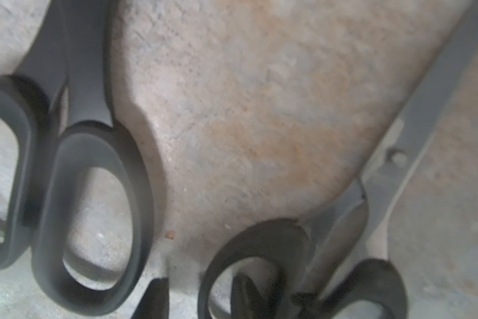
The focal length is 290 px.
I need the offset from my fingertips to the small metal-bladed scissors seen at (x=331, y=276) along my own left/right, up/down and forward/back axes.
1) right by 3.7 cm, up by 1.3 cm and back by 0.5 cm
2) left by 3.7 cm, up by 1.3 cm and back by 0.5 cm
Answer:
1) right by 3.7 cm, up by 1.3 cm and back by 0.5 cm
